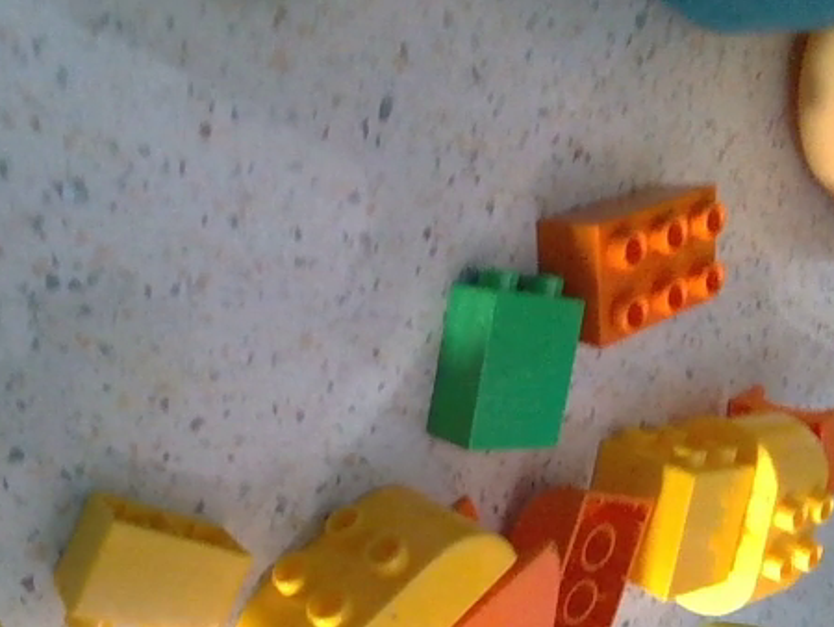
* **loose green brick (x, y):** (506, 360)
